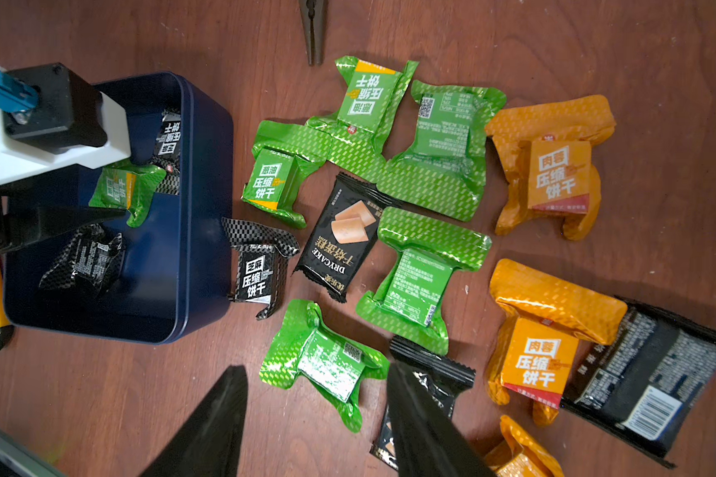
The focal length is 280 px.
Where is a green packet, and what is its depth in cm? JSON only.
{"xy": [438, 248], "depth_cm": 18.8}
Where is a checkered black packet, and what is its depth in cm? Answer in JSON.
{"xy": [267, 246], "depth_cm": 21.6}
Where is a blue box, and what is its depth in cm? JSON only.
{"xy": [167, 296], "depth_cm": 25.8}
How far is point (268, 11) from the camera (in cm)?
24.6
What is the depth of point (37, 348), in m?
0.311
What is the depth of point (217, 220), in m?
0.226
